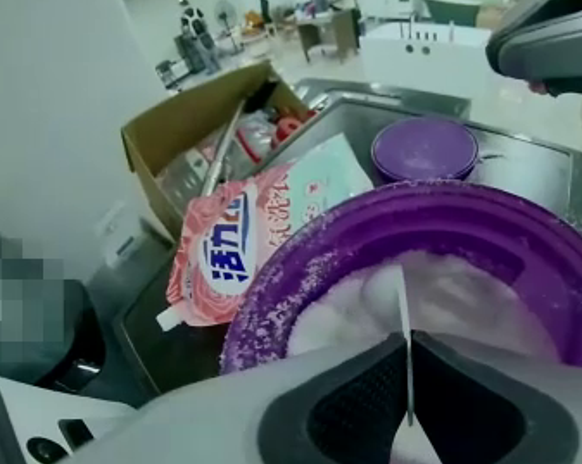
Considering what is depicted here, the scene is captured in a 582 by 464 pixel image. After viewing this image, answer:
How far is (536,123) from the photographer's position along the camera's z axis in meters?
1.535

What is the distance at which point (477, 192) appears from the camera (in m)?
0.105

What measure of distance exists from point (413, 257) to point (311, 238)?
0.069 m

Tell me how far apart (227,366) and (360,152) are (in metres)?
0.371

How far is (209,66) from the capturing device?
483.9 centimetres

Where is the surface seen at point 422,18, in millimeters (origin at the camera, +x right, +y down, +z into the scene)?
(2172, -4221, 3658)

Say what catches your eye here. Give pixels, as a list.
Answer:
- thin white scoop [403,300]
- detergent powder [468,307]

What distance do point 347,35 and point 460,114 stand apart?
359.7cm

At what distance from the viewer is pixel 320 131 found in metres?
0.482

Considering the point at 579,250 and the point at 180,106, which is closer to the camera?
the point at 579,250

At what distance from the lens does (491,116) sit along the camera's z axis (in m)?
1.799

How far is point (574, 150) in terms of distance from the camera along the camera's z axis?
0.228 meters

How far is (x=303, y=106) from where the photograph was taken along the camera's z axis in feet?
2.790

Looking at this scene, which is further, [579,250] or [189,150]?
[189,150]

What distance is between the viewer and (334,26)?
3.193 m

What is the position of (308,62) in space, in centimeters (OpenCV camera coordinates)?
(10.3, -269.4, 381.4)

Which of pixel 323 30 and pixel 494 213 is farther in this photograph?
pixel 323 30

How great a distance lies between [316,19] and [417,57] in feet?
6.499
